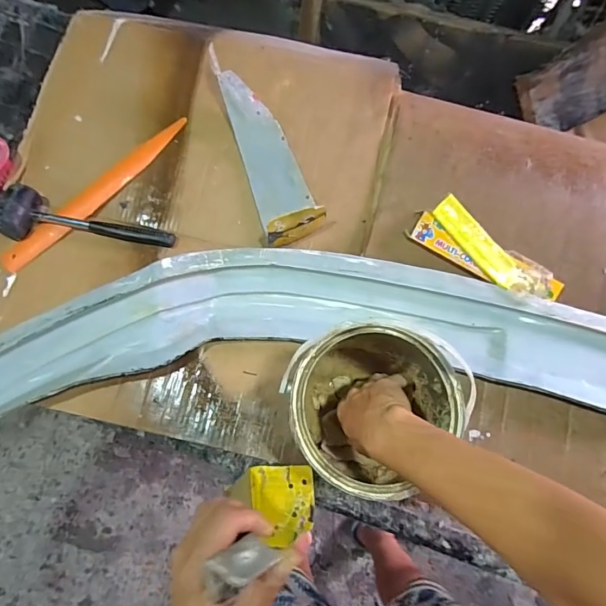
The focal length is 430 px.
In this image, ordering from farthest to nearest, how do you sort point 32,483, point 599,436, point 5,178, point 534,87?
1. point 534,87
2. point 32,483
3. point 5,178
4. point 599,436

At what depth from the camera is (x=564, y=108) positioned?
1.394 m

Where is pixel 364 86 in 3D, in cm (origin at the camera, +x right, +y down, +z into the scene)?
(10.3, -36.5, 73.1)

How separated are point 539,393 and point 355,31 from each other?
1.212m

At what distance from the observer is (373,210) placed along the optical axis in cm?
67.4

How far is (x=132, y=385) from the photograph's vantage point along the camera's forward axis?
1.980 ft

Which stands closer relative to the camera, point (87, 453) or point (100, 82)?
point (100, 82)

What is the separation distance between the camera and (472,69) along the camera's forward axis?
134.7 centimetres

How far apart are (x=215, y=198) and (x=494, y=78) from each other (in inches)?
43.94

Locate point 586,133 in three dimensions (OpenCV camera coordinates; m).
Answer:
(0.923, -0.554, 1.451)

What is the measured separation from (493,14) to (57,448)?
185.6 cm

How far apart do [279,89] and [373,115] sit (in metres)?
0.160

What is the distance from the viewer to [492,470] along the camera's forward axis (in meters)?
0.312

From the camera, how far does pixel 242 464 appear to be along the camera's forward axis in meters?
0.590

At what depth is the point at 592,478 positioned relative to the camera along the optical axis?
23.29 inches

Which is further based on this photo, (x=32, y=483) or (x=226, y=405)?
(x=32, y=483)

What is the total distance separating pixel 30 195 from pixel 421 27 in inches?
47.53

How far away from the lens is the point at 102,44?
711 mm

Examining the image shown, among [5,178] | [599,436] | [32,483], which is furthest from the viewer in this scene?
[32,483]

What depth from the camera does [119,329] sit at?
59.0 cm

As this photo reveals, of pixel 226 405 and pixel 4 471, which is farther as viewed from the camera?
pixel 4 471

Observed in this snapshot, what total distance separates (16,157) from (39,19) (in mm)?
275

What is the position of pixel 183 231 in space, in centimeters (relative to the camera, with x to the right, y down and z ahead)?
(-18.8, -11.2, 67.0)
